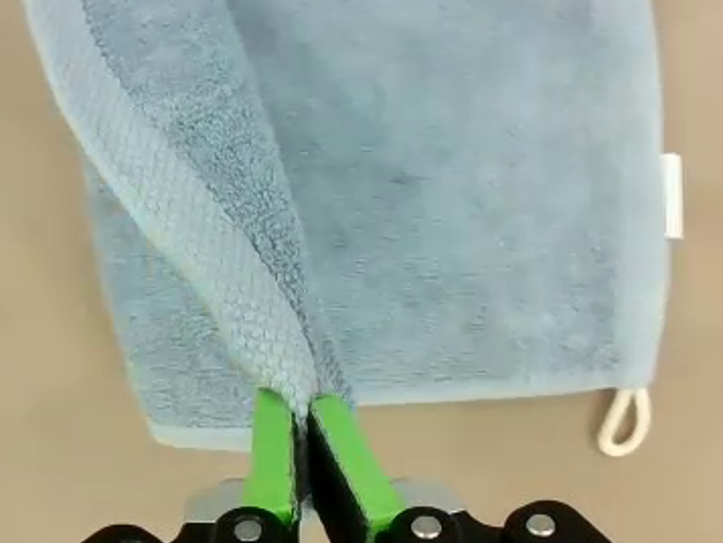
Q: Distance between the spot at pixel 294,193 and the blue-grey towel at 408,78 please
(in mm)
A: 55 millimetres
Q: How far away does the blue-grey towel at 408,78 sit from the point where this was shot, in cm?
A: 24.5 centimetres
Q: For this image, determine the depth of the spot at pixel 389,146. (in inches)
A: 9.8 inches
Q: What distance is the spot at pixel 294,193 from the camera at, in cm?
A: 25.0 centimetres
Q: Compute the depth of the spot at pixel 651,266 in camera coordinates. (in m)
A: 0.256 metres
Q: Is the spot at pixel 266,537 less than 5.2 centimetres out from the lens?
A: nope
